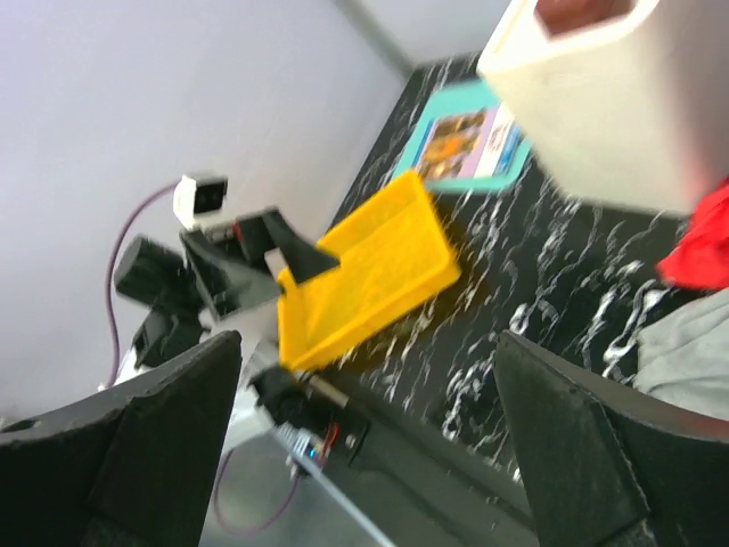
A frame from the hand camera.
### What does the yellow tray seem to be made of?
It seems to be made of plastic.

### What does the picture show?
A tilted view over a black marble-patterned surface with a yellow tray, a teal item with a printed picture on it, a white container, and red and grey items at the right, with a robot arm at the left.

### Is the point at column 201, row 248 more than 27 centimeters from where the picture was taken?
yes

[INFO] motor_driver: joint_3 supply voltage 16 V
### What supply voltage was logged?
The logged supply voltage was 16 V.

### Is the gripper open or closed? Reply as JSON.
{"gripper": "open"}

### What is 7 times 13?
It's 91.

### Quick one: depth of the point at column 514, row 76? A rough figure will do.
roughly 46 centimeters

